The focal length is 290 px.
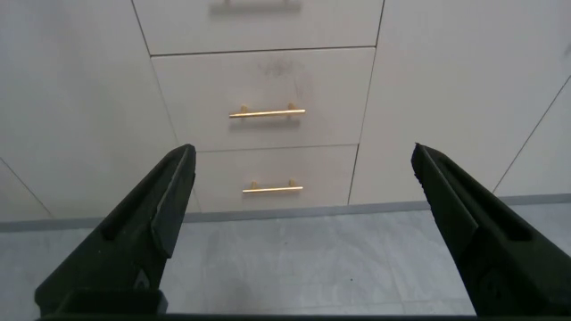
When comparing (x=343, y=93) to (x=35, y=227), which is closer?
(x=343, y=93)

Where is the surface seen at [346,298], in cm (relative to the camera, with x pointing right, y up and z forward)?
(15.1, -33.8, 70.4)

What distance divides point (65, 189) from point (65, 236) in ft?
0.546

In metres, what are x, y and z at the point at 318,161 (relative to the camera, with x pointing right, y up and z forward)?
(0.085, -0.007, 0.738)

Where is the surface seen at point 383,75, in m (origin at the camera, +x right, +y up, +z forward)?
(0.197, 0.167, 0.581)

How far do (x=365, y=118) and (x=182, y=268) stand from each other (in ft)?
1.920

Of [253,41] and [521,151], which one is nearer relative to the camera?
[253,41]

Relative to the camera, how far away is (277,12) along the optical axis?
0.487 m

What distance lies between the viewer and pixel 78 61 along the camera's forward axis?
52.4 cm

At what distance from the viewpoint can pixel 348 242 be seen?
0.805 m

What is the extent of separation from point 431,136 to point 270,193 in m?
0.433

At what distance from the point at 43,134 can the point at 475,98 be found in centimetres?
94.6

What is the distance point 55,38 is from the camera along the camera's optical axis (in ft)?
1.623

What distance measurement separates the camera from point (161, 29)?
49.6 cm

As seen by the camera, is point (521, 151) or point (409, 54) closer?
point (409, 54)

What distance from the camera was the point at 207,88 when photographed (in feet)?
1.883

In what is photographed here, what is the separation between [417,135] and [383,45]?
10.40 inches

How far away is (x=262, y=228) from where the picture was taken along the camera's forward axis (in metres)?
0.830

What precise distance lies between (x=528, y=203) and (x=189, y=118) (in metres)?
1.033

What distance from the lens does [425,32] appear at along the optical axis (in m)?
0.527

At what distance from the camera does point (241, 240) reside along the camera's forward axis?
803 mm
